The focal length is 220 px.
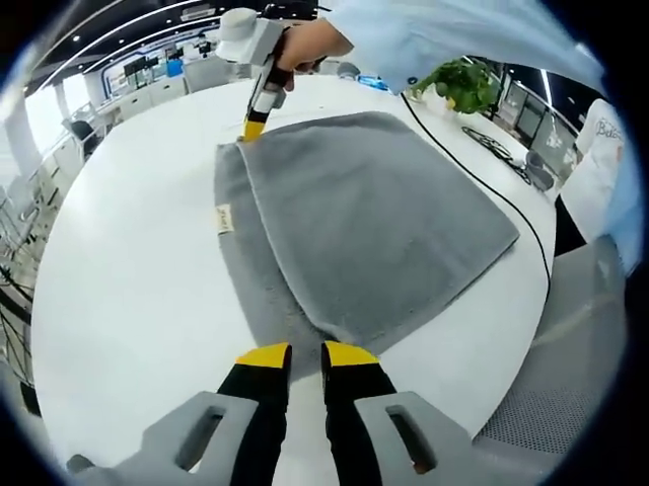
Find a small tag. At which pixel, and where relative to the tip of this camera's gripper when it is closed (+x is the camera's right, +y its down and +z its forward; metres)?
[222,218], offset (-0.095, -0.080, 0.079)

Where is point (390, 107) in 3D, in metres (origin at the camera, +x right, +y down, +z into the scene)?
(0.220, -0.424, 0.528)

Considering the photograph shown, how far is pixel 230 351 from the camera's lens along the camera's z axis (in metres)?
0.13

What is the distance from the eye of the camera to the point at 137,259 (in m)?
0.16

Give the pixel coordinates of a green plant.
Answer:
(463, 83)

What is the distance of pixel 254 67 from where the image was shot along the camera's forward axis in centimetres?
172.3

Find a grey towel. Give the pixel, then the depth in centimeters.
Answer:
[375, 223], 21.4 centimeters

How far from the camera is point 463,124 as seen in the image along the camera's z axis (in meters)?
0.62

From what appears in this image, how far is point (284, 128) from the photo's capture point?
31.8 cm

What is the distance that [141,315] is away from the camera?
0.13 m

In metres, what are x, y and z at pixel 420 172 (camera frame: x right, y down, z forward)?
(0.155, -0.114, 0.289)

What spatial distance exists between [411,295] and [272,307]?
0.376ft

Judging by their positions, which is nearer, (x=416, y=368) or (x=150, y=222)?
(x=416, y=368)

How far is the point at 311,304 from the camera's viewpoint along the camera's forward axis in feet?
0.52

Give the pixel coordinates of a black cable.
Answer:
[480,180]

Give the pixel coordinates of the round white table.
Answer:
(132, 263)

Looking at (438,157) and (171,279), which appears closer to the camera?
(171,279)

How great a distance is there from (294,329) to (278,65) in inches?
10.85

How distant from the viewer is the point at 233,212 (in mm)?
208

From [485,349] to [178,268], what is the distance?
0.29 metres

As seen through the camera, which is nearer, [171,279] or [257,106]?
[171,279]

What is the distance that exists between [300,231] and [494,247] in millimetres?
246
